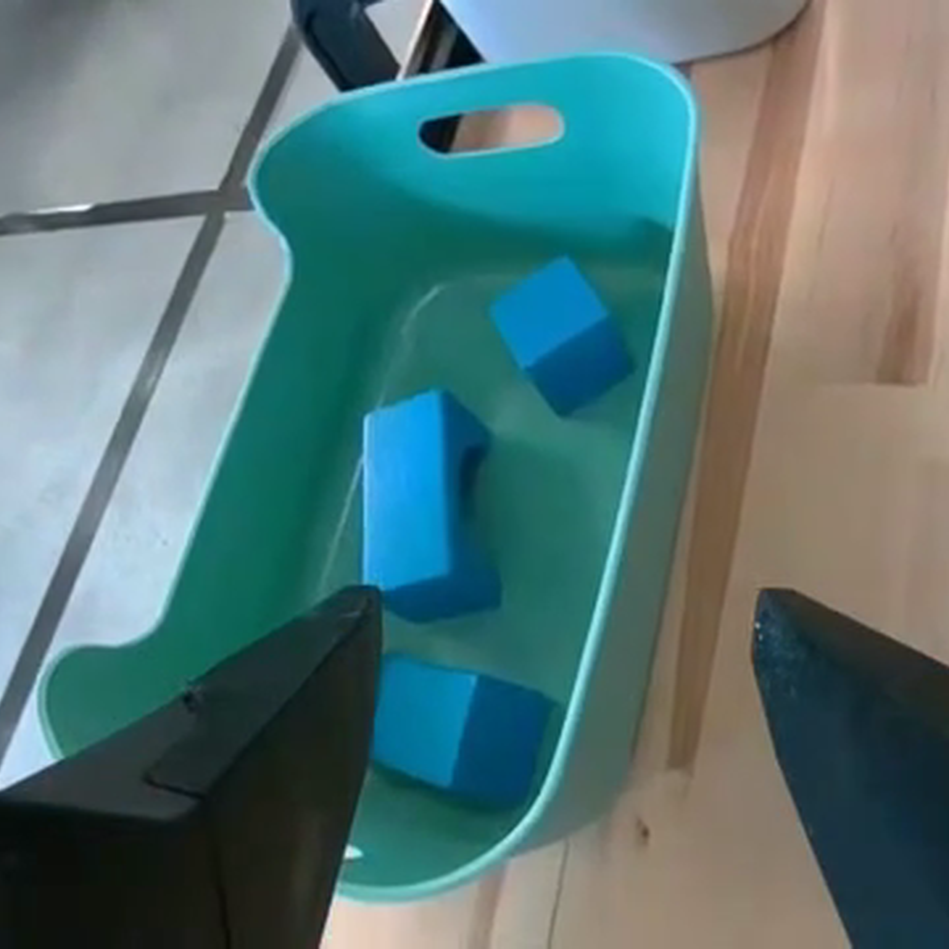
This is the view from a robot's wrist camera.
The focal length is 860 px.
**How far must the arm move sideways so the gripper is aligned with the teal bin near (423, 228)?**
Roughly 3.9 centimetres to the left.

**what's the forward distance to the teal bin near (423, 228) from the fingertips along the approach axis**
The teal bin near (423, 228) is 20.3 centimetres ahead.

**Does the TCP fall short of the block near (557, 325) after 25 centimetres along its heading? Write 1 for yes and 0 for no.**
0

